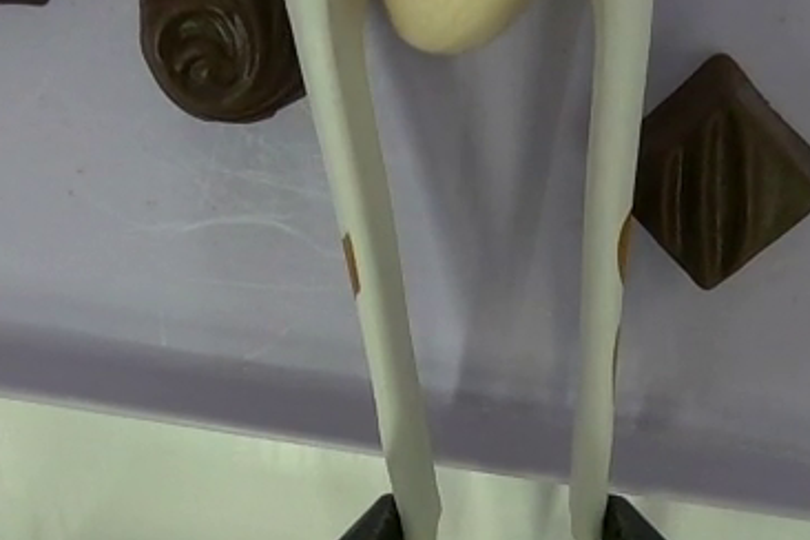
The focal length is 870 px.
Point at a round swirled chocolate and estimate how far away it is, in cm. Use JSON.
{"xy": [217, 40], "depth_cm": 12.0}
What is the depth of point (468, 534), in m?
0.19
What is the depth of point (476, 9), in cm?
11.3
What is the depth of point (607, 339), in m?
0.14
